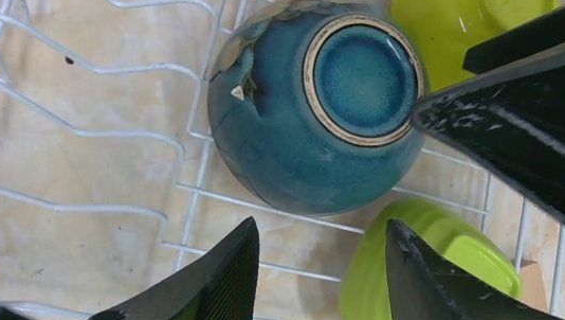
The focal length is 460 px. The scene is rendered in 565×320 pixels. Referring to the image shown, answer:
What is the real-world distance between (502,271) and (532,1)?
16.2 cm

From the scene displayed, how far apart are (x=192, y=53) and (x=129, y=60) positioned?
0.04 m

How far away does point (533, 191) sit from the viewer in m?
0.16

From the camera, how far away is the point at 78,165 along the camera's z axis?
258 mm

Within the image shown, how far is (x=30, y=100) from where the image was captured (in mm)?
252

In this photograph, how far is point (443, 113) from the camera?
17.5 centimetres

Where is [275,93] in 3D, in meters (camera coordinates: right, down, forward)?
(-0.003, -0.029, 0.202)

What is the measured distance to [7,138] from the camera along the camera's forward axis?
9.86 inches

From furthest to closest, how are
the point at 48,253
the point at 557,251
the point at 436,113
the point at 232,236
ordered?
the point at 557,251
the point at 48,253
the point at 436,113
the point at 232,236

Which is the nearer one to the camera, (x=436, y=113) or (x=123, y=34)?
(x=436, y=113)

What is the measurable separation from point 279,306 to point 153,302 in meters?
0.21

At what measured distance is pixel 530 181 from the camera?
0.521ft

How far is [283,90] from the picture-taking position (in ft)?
0.66

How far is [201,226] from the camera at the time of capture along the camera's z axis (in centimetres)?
27.3

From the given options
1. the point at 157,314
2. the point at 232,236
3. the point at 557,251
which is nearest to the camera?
the point at 157,314

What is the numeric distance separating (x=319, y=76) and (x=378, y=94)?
0.03m

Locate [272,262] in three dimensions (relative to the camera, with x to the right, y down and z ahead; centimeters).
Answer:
(-0.6, 6.3, 28.1)

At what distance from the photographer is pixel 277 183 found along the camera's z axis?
0.22m

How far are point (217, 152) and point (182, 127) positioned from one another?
0.081 feet

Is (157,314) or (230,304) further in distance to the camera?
(230,304)

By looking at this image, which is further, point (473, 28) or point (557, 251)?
point (557, 251)

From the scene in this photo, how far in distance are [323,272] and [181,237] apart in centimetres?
9.0

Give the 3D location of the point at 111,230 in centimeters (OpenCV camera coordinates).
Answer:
(-9.3, 3.9, 25.9)
